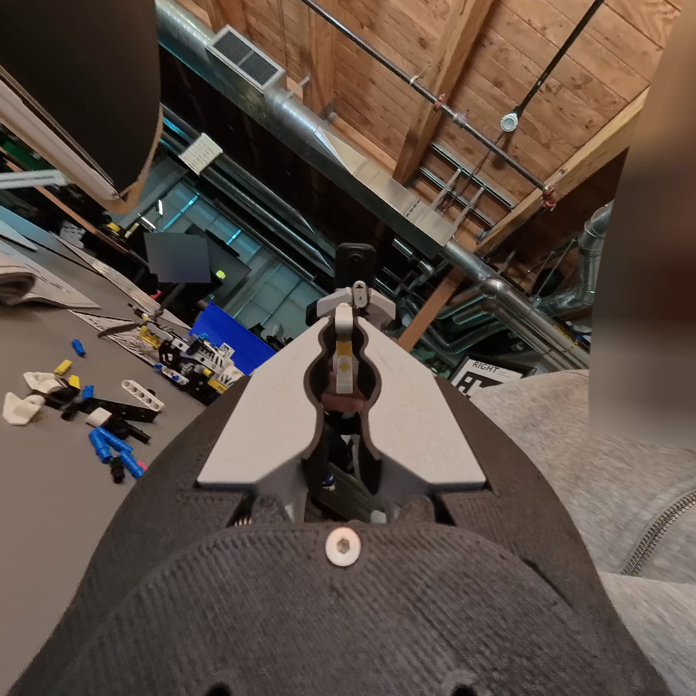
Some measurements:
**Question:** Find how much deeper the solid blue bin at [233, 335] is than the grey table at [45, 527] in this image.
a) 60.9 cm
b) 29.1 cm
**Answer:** a

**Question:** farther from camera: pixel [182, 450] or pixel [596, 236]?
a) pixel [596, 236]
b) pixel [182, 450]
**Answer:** a

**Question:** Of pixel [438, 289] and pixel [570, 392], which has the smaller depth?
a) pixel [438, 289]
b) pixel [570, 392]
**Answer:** b

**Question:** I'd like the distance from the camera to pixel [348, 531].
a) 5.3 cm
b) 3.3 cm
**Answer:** a

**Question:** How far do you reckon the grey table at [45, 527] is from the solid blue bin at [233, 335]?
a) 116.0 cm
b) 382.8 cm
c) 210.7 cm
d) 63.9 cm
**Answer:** d

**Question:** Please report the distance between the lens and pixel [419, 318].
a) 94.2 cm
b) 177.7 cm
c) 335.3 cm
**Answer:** c

